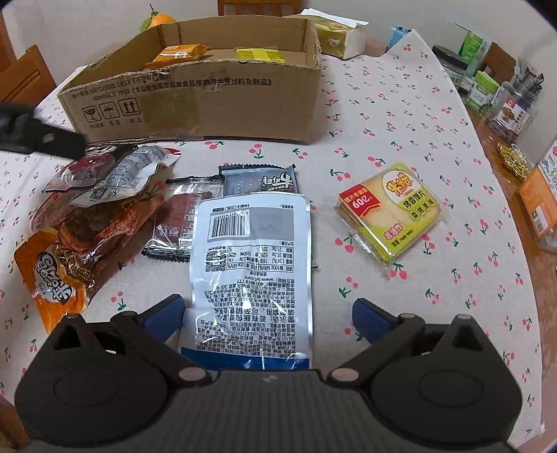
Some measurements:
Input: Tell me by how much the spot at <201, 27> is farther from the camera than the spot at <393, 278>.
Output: 13.8 centimetres
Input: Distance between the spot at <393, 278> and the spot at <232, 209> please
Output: 11.9 centimetres
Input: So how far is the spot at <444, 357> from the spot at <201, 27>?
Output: 47.4 centimetres
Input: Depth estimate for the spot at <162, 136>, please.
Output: 22.1 centimetres
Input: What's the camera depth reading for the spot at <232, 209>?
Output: 16.7 centimetres
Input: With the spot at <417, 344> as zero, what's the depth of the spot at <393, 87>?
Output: 23.2 centimetres
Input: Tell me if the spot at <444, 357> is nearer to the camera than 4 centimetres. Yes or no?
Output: no
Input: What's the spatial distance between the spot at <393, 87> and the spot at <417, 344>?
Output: 37.7 centimetres
